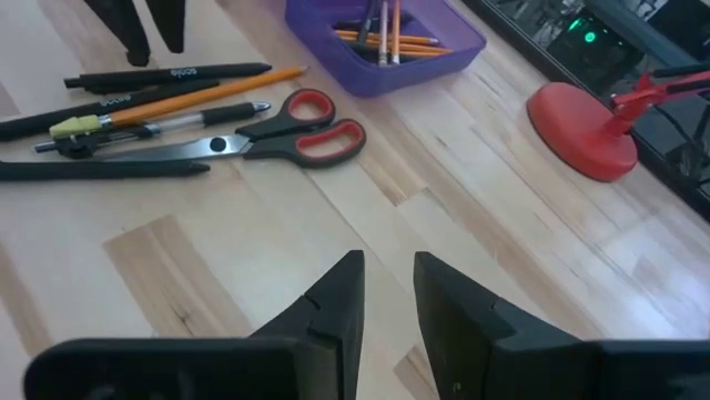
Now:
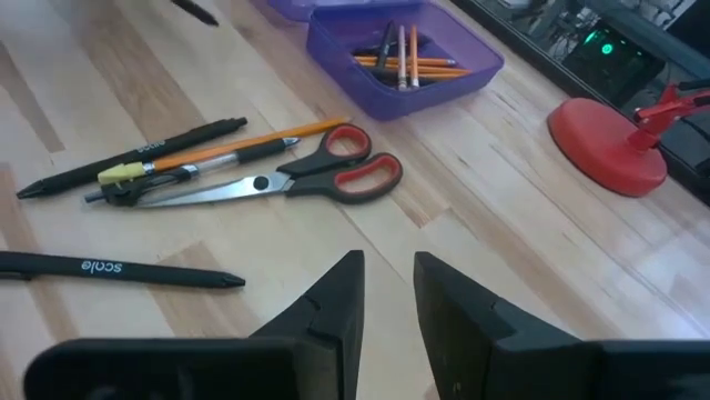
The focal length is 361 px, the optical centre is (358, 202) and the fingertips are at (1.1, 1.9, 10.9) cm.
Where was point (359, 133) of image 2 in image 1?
[323, 98]
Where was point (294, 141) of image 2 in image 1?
[265, 107]
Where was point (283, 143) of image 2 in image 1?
[252, 108]
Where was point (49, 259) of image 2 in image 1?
out of view
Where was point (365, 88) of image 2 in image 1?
[344, 63]
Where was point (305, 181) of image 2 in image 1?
[264, 144]
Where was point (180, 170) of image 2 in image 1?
[141, 129]
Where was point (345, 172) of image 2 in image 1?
[307, 137]
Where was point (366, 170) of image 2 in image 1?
[329, 135]
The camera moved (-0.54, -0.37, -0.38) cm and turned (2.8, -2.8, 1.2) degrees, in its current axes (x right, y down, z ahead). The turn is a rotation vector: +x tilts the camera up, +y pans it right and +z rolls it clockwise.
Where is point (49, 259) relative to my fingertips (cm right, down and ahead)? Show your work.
In image 1: out of view, so can't triangulate
Estimated depth ≈ 18.2 cm
Right of the camera ≈ -15.8 cm
Down from the camera ≈ 2.9 cm
Offset = (right, down, depth) - fingertips = (-15.8, 2.9, 18.2) - (1.1, 1.9, 10.9) = (-16.9, 1.0, 7.3) cm
Is that point where the fingertips would close? no
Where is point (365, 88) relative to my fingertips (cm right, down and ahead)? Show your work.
In image 1: (344, 63)
Lens distortion: small
Without the rotation = (344, 63) rotated by (-2.8, 2.8, -1.2) degrees = (359, 83)
Disparity in x = 359 - 365 = -6 px, too small to triangulate
Estimated depth ≈ 33.0 cm
Right of the camera = (x - centre x) × depth / focal length = (365 - 358) × 33.0 / 361 = 0.6 cm
Down from the camera = (y - centre y) × depth / focal length = (88 - 202) × 33.0 / 361 = -10.4 cm
Offset = (right, down, depth) - fingertips = (0.6, -10.4, 33.0) - (1.1, 1.9, 10.9) = (-0.5, -12.3, 22.1) cm
Is that point where the fingertips would close? no
